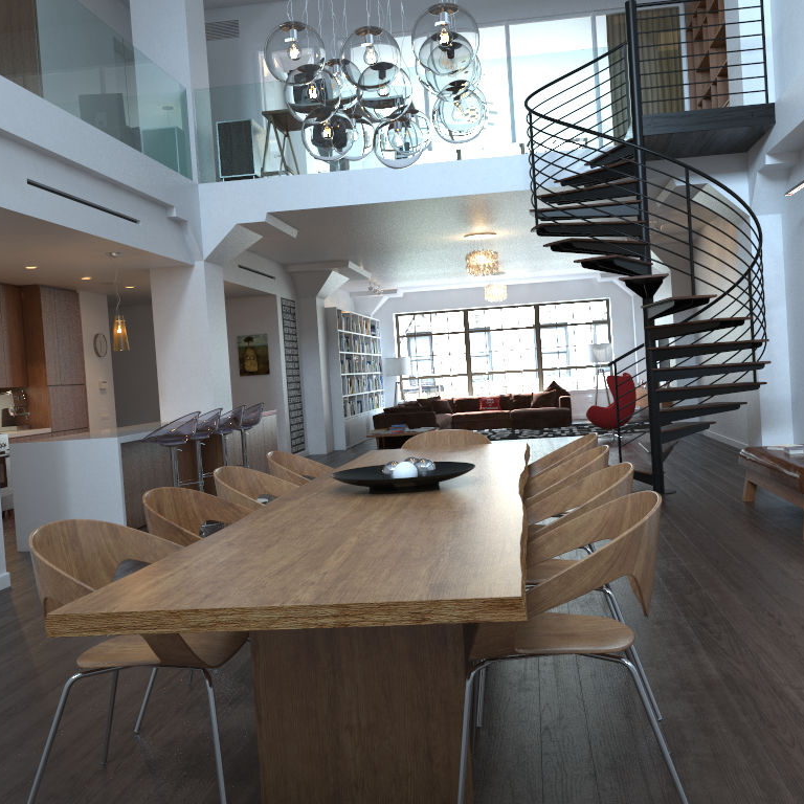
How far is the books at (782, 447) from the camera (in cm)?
705.7
